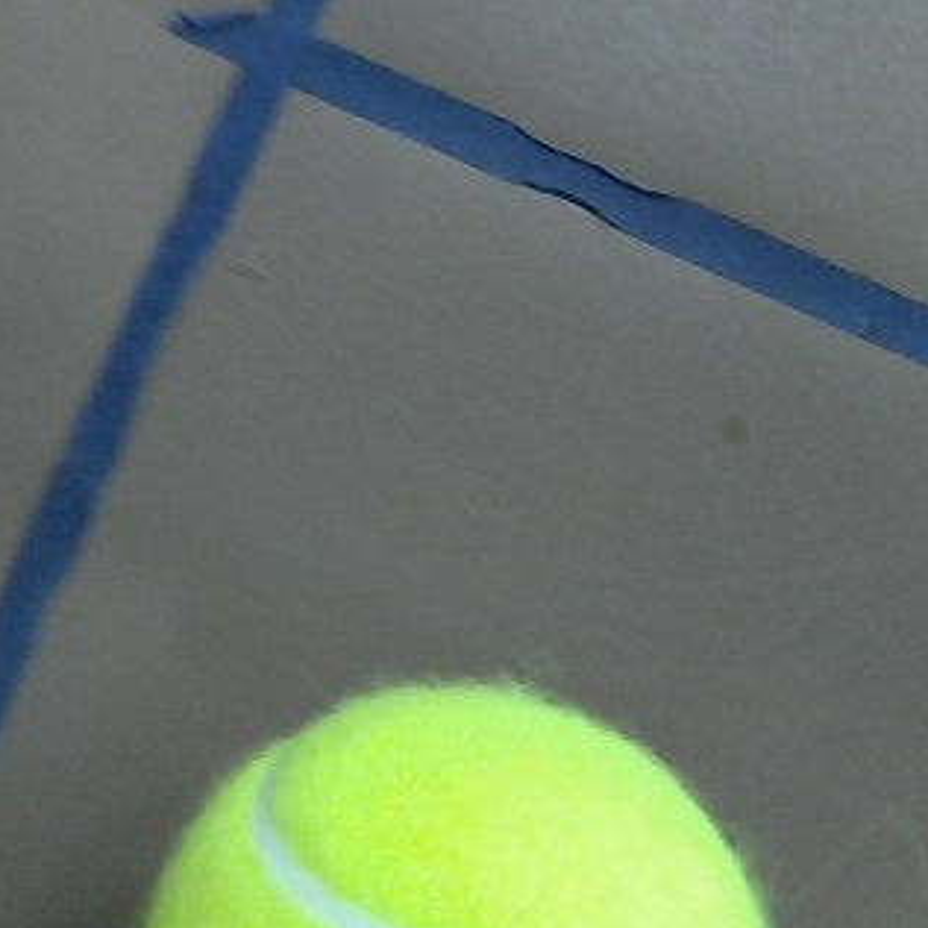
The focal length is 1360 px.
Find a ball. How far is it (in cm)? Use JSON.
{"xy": [462, 835], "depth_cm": 14.7}
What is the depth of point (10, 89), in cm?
23.7
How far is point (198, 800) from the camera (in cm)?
22.9
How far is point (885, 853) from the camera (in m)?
0.228
